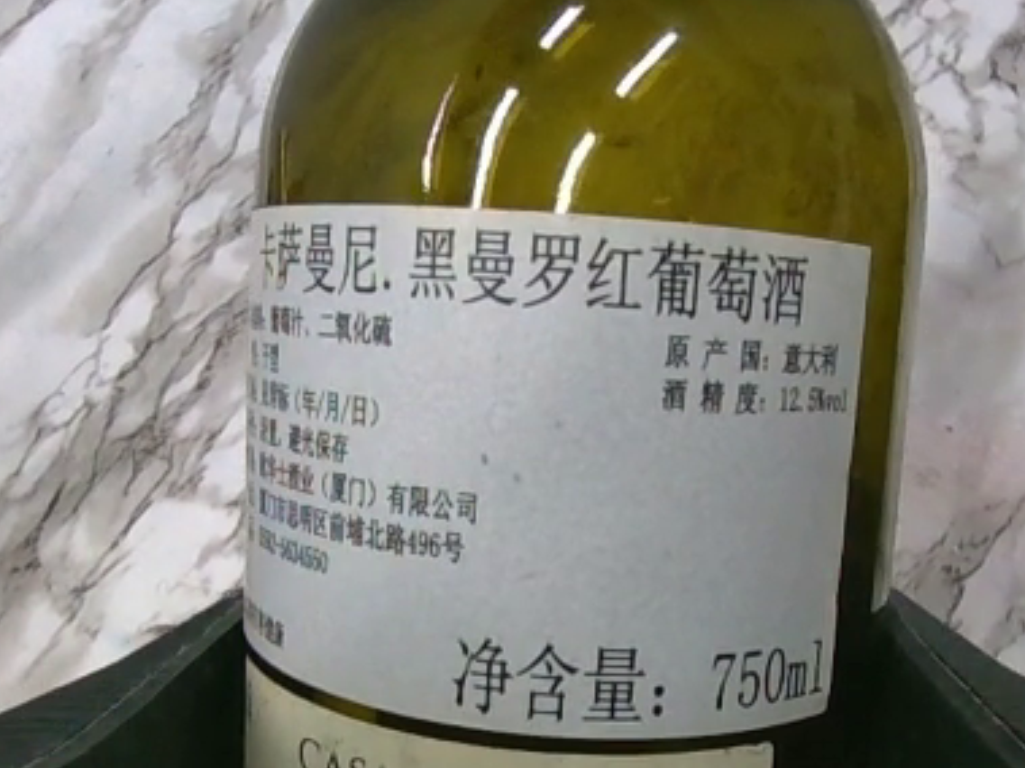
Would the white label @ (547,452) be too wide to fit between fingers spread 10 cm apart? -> No
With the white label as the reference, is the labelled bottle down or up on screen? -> Up
